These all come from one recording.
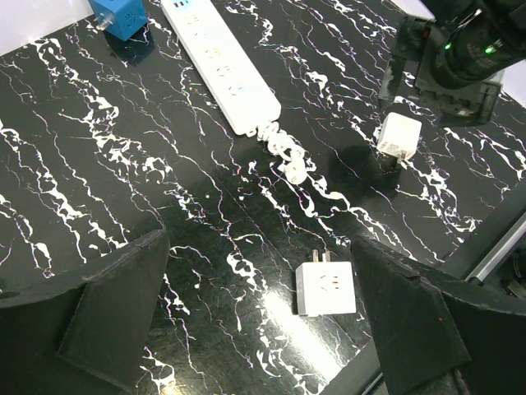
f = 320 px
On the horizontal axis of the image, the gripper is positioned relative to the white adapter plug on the left.
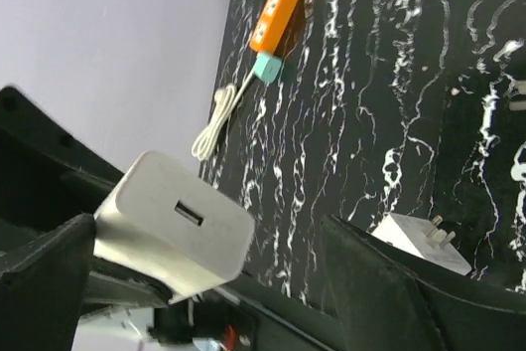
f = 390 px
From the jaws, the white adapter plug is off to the left as seen in the photo.
